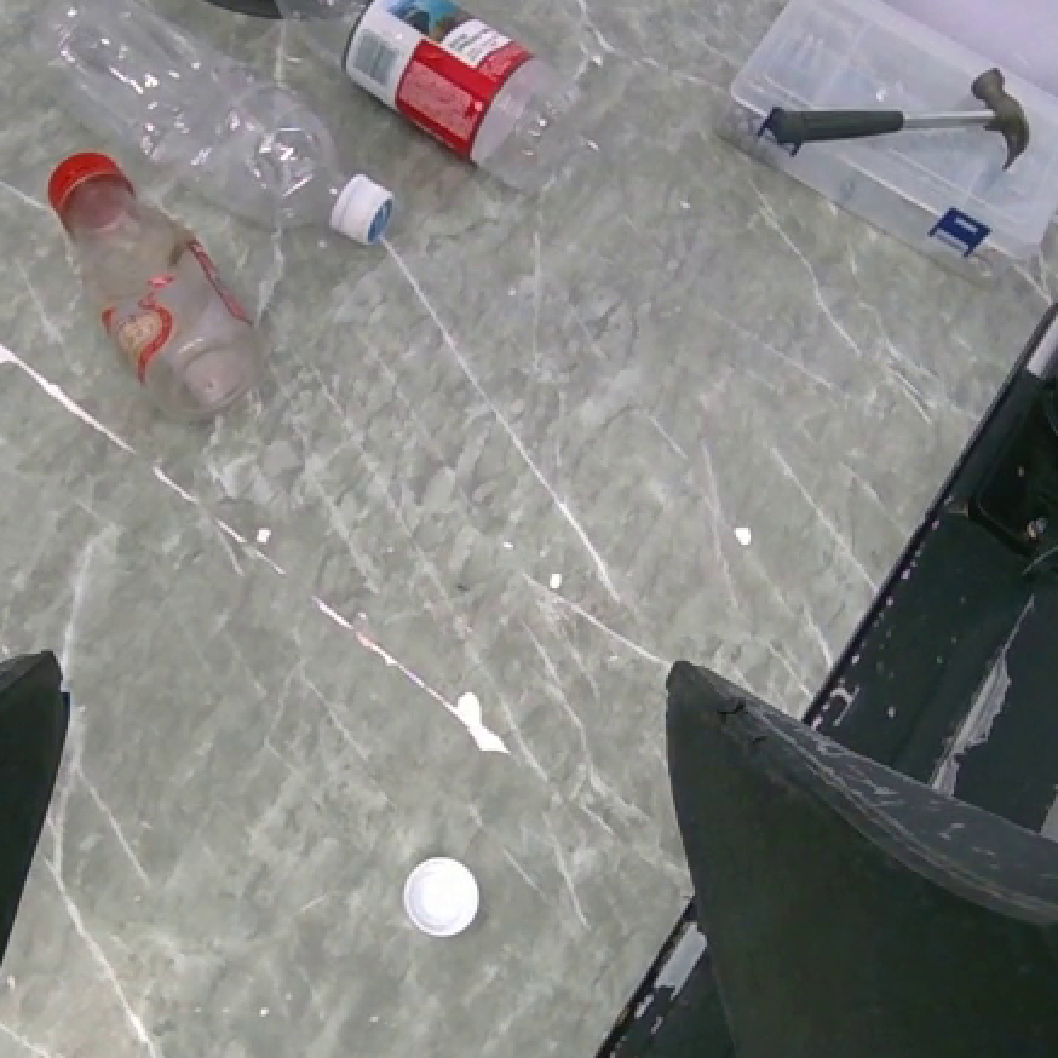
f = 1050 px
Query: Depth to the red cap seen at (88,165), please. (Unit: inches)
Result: ~20.6 in
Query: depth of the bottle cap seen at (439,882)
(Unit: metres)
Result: ~0.430 m
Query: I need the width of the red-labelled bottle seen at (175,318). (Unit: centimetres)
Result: ~5.7 cm
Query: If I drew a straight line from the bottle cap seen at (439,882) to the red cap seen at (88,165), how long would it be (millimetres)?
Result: ~384 mm
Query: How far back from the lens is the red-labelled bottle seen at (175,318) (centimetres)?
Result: ~47.8 cm
